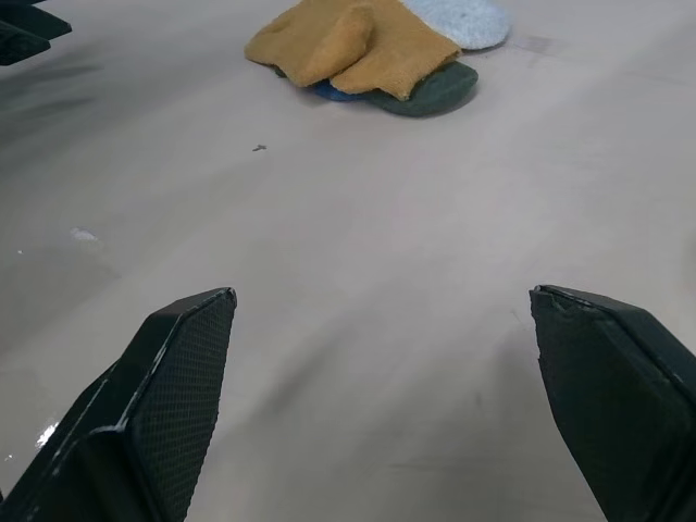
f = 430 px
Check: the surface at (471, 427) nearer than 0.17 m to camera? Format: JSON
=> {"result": true}
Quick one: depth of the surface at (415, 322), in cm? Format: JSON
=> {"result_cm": 16.2}
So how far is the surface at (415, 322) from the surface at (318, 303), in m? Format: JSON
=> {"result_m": 0.040}
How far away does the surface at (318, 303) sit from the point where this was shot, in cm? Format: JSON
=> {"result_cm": 17.3}
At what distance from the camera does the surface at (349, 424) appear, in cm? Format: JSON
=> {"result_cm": 13.8}
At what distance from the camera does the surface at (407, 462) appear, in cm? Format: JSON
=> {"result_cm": 12.6}
